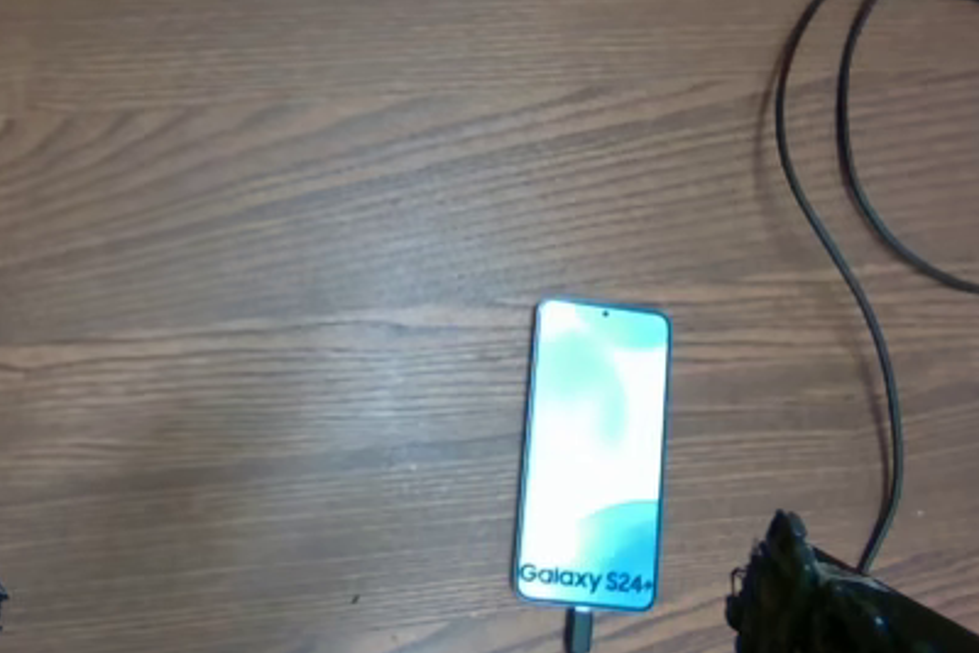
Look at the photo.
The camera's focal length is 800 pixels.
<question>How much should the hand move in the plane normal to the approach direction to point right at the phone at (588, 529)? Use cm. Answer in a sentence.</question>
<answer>Move the gripper 10.8 cm to the right and 21.9 cm down.</answer>
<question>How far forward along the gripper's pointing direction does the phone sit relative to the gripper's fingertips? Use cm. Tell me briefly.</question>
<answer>Estimated 24.7 cm.</answer>
